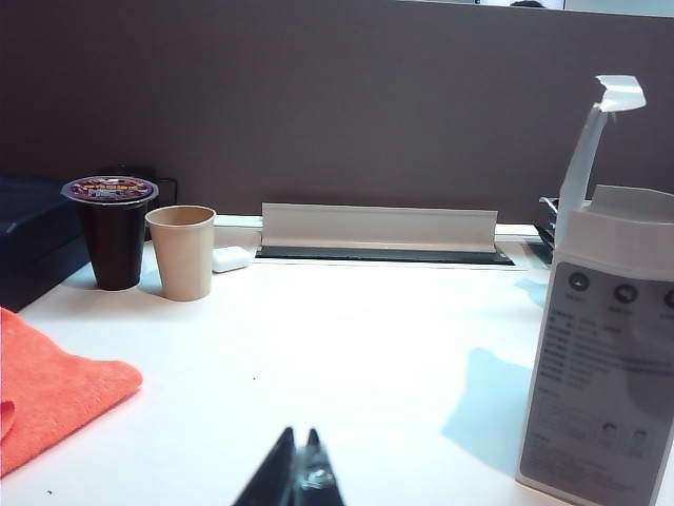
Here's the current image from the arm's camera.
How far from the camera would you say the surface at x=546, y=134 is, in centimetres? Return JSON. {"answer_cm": 74.3}
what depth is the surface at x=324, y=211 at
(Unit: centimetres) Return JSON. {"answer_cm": 74.5}
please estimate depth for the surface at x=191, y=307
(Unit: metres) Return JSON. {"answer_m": 0.532}
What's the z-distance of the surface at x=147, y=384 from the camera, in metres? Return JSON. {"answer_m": 0.402}
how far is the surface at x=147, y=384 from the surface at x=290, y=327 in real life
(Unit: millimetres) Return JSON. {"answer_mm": 148}
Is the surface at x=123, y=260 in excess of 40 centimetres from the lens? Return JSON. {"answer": true}
